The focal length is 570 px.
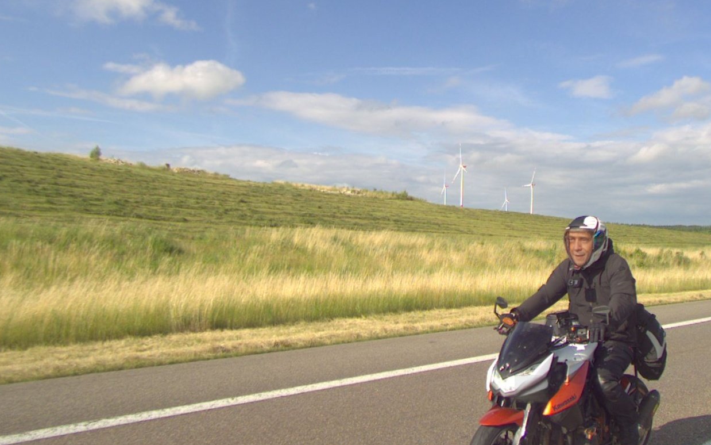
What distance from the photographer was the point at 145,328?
11.5m

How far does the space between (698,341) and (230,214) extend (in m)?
38.4

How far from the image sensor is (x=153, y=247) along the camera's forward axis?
1039 inches

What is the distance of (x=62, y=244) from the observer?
24.1 m

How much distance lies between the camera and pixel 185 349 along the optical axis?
953 centimetres

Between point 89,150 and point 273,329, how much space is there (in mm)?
75038

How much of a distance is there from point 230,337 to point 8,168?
46.4m

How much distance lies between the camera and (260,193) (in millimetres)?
63325

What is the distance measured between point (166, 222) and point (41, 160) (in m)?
29.4

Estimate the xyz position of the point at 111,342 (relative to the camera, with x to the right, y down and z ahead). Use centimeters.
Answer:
(-442, 211, 1057)

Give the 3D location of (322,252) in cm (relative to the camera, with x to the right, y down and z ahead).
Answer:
(-175, 158, 3067)

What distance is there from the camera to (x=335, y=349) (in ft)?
31.0

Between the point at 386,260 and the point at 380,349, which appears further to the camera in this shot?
the point at 386,260

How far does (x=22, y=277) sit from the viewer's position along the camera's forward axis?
1833 centimetres

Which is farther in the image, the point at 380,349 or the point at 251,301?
the point at 251,301

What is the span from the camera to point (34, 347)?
391 inches

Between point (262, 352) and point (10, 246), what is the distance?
17.0 m

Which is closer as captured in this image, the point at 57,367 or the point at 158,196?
the point at 57,367

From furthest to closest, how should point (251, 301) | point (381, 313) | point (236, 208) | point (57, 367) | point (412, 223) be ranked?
point (412, 223)
point (236, 208)
point (381, 313)
point (251, 301)
point (57, 367)

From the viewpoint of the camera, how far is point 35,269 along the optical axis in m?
19.4

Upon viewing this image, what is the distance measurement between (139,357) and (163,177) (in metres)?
60.6

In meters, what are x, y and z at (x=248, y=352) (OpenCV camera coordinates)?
(-1.74, 2.04, 9.32)

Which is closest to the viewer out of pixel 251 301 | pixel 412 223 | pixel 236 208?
pixel 251 301
